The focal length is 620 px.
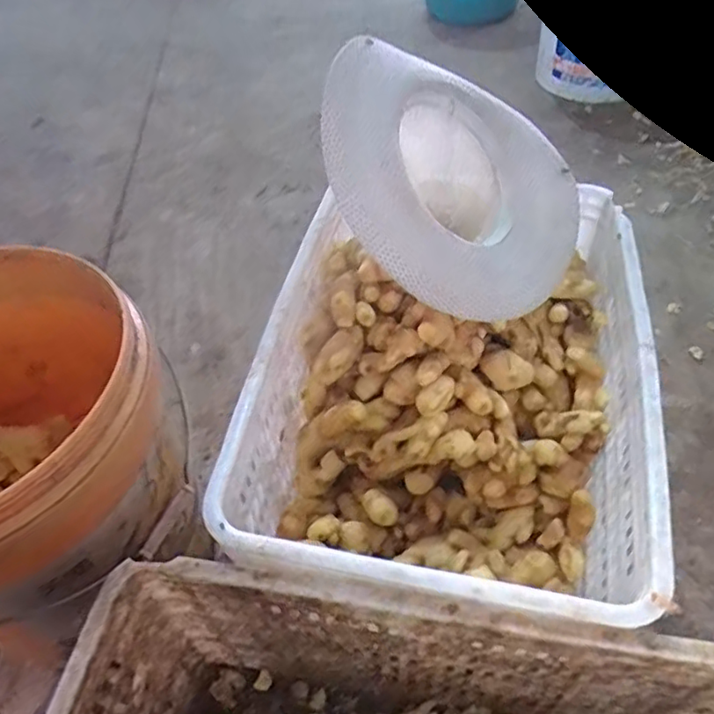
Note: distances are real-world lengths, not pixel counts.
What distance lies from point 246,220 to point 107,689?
0.952m

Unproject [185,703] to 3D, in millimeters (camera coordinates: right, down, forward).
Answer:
(-172, 349, 620)

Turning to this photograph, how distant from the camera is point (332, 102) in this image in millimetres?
582

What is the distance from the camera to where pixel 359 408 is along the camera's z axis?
65.9 cm

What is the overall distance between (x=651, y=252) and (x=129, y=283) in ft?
3.071

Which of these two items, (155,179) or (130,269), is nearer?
(130,269)

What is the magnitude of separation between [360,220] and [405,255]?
0.057m

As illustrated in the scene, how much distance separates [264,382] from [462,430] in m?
0.213

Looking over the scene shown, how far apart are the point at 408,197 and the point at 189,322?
568mm

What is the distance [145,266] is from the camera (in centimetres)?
111.8

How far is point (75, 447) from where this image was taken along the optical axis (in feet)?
1.471

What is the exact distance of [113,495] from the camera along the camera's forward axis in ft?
1.685

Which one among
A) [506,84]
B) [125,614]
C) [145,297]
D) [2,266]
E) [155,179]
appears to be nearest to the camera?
[125,614]

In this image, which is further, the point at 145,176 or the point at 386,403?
the point at 145,176

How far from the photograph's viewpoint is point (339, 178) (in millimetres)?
586

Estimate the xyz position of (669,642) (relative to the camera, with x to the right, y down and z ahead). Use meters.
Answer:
(0.216, 0.197, 0.426)

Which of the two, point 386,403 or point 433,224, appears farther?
point 386,403

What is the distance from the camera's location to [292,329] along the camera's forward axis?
66.3 cm

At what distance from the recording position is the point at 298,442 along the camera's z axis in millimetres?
741

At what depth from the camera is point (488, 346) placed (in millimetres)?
719

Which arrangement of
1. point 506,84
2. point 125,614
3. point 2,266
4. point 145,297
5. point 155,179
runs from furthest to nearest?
point 506,84 > point 155,179 > point 145,297 > point 2,266 > point 125,614

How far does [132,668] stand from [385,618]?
0.218 metres

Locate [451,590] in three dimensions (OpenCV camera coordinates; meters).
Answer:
(0.069, 0.170, 0.449)
